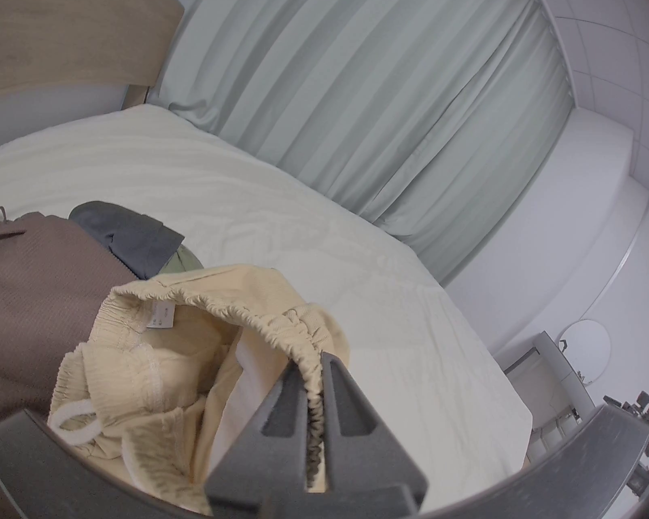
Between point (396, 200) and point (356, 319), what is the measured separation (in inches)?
47.57

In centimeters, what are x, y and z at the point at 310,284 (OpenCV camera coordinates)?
(-2.8, 5.2, 42.4)

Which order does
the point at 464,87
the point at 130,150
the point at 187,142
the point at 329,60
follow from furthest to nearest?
the point at 464,87
the point at 329,60
the point at 187,142
the point at 130,150

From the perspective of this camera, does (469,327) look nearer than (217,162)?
No

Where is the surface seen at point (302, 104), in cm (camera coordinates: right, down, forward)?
(-9.6, -75.5, 86.1)

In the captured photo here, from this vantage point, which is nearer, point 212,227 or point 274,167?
point 212,227

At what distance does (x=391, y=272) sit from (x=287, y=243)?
0.49m

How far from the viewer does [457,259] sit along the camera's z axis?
1.89 metres

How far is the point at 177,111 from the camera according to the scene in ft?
2.23

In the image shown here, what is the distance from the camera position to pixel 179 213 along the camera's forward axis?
0.32 meters

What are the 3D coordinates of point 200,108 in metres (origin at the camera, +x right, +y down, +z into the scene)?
(-0.570, -0.699, 0.731)

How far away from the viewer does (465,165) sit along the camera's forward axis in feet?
4.14

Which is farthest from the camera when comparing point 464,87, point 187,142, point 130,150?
point 464,87

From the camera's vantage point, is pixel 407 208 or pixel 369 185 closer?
pixel 369 185

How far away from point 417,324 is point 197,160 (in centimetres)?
81.8

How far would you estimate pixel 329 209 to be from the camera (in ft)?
3.28

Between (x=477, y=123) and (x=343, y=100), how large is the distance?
0.97m

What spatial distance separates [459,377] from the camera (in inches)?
19.57

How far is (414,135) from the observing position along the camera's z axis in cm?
109.6

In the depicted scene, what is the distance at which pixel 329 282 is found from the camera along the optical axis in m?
0.48

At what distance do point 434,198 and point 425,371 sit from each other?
1298 millimetres

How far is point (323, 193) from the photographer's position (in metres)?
1.21

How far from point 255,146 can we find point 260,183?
41.2 centimetres
